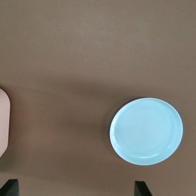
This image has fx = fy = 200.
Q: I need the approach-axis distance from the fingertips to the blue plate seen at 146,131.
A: ~35.4 cm
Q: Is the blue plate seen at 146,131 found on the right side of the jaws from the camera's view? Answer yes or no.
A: yes
